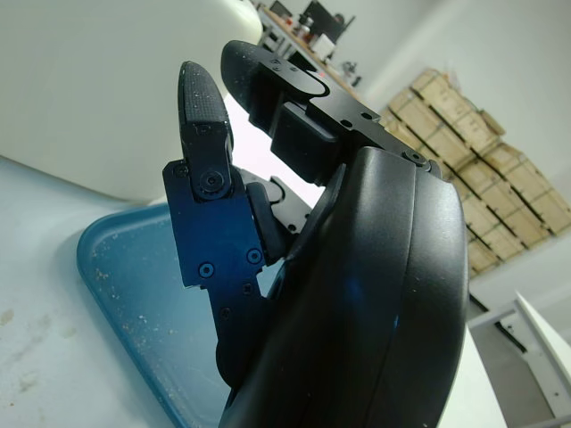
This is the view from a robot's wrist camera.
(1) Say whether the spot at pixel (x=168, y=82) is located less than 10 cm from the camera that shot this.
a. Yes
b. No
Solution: b.
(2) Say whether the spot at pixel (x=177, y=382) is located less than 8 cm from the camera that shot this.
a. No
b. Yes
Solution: a.
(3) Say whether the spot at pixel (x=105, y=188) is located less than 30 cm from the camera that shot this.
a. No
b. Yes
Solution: b.
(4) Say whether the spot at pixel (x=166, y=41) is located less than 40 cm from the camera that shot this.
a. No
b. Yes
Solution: b.
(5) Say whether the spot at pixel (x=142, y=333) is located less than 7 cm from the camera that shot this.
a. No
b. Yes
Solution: a.
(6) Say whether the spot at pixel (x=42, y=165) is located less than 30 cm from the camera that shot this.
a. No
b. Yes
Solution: b.
